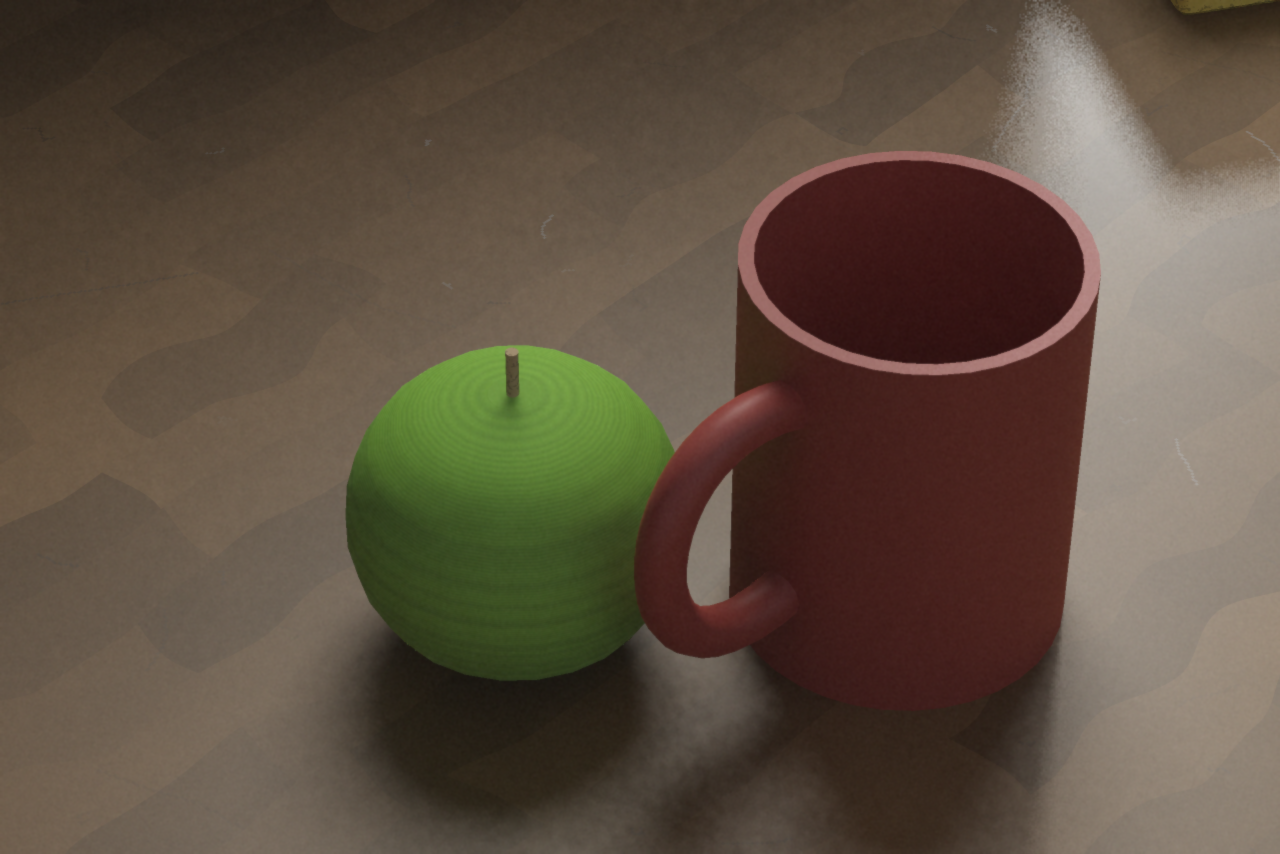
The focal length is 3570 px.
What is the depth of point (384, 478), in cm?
67.3
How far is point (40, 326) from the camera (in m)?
0.786
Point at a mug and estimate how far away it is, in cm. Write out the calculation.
Position in the image: (884, 463)
Edges: (815, 692), (972, 159)
Size in pixels = sqrt((972 - 815)**2 + (692 - 159)**2) = 556 px
Real size ~ 10.8 cm
Depth = focal length * real size / size in pixels = 3570 * 10.8 / 556 = 69.3 cm
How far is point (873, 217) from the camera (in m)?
0.698
